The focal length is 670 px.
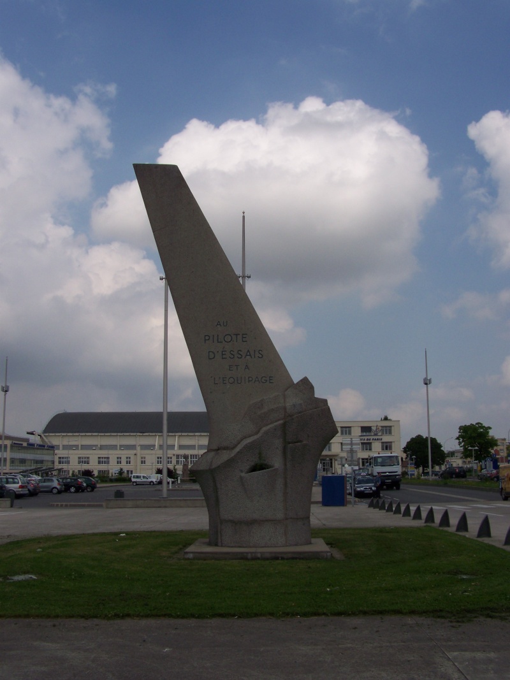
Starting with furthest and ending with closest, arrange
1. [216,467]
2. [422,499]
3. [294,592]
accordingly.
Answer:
[422,499] → [216,467] → [294,592]

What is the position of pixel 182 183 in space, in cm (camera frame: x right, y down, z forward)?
(-142, -306, 1300)

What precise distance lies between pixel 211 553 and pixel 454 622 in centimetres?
525

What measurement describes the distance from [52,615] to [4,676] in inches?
82.7

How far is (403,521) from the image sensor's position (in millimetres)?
20516

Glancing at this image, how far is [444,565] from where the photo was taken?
10562 millimetres

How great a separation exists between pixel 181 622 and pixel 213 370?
5.70 meters

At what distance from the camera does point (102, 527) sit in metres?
20.7

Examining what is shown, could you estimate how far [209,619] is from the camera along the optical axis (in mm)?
7531

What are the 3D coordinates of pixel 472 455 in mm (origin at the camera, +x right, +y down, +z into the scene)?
(24220, 12946, 74438)

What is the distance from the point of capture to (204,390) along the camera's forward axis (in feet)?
41.0

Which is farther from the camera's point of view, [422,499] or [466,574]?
[422,499]

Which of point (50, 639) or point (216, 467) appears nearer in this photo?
point (50, 639)

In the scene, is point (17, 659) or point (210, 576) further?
point (210, 576)

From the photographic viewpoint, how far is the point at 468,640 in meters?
6.57

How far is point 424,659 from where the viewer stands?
19.7ft

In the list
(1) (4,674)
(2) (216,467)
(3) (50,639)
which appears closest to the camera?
(1) (4,674)

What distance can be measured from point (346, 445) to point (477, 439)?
137 ft

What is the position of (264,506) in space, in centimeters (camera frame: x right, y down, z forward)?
(18, 297, 1191)

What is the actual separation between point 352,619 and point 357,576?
2349 mm

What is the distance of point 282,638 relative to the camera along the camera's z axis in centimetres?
671

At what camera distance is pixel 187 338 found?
1267cm

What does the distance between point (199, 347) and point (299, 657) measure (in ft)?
23.7
